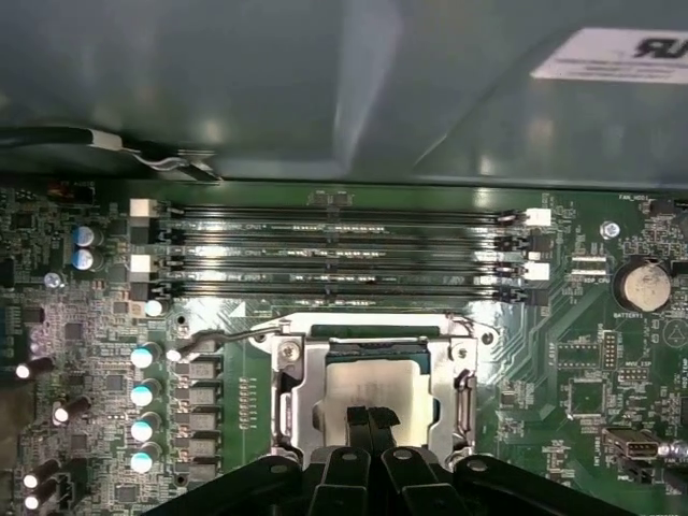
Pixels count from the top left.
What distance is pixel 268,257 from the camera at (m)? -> 0.172
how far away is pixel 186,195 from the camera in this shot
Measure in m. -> 0.170
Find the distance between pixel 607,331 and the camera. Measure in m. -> 0.181
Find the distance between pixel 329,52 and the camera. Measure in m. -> 0.074
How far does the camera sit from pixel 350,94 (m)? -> 0.090
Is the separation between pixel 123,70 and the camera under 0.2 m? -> Yes
